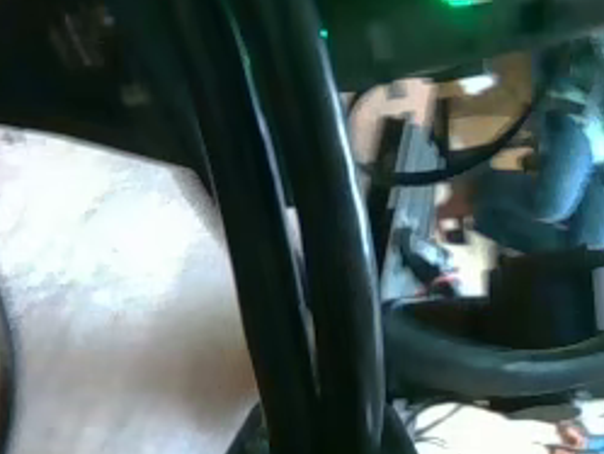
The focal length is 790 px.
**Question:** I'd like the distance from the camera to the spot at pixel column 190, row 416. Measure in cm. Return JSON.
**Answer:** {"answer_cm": 37.7}

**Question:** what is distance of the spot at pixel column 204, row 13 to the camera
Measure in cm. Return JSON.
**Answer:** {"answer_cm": 7.5}

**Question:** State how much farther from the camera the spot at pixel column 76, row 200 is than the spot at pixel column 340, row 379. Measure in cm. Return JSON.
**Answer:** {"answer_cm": 25.6}

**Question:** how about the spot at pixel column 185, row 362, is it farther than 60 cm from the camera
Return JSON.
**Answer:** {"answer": false}

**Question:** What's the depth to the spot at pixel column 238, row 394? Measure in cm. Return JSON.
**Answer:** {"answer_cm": 40.9}

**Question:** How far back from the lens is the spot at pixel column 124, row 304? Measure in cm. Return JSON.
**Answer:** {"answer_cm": 35.3}

